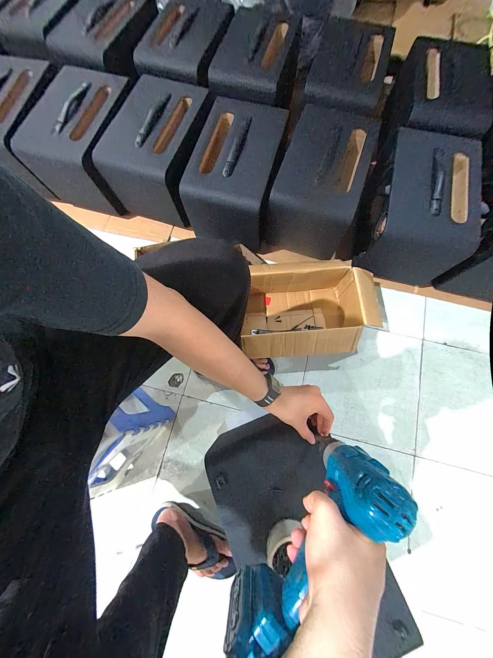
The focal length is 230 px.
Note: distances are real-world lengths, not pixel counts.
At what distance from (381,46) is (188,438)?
5.158 ft

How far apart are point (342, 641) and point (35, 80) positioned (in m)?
1.632

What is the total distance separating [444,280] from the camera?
766 millimetres

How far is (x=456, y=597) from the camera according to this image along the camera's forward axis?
61.5 centimetres

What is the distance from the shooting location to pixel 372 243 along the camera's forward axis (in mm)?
782

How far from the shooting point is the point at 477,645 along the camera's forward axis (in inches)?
22.58

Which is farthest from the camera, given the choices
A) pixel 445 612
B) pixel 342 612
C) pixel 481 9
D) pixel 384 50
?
pixel 481 9

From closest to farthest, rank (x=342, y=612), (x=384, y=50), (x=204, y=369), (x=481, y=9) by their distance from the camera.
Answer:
(x=342, y=612) → (x=204, y=369) → (x=384, y=50) → (x=481, y=9)

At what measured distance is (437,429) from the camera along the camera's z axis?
28.75 inches

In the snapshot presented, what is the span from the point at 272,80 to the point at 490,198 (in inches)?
36.28

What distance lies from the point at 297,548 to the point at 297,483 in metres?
0.201

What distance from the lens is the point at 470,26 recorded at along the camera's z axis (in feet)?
3.277

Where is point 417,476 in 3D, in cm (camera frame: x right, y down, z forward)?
(54.4, 46.5, 69.4)

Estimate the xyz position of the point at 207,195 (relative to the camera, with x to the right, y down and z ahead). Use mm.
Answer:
(-132, -457, 779)

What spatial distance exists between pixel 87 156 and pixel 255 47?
760mm

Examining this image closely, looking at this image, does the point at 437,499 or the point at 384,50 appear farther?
the point at 384,50

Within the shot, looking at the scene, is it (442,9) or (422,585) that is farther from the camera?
(442,9)

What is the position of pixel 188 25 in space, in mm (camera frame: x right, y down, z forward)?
(-217, -1156, 869)

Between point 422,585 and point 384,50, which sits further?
point 384,50

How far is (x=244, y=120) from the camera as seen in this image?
31.10 inches

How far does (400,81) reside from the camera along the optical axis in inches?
37.36

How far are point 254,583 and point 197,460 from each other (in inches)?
22.82

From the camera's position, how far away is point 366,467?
0.238 meters
